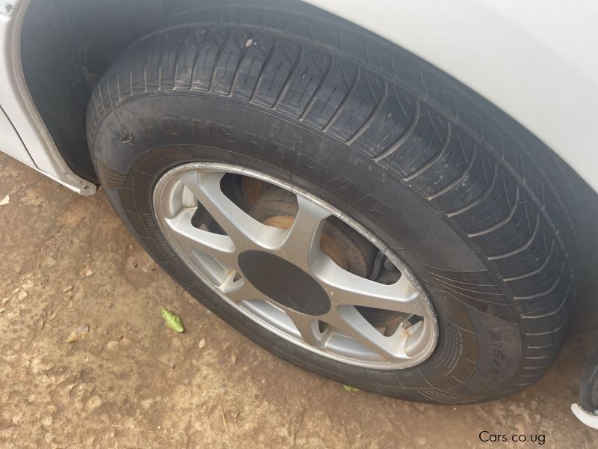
- I'm wondering how far the rim lip at [336, 213] is from the wheel center cap at [284, 282].
a. 198 millimetres
b. 393 millimetres
- a
- Which is nearer to the camera, would you say: point [363, 1] or the rim lip?
a. the rim lip
b. point [363, 1]
- b
- Distance from the silver wheel rim at [306, 257] to the tire sidewall at [339, 185]?
a. 154 millimetres
b. 84 millimetres
- a
- the camera and the wheel spoke at [366, 289] more than 520 millimetres apart?
a. Yes
b. No
- a
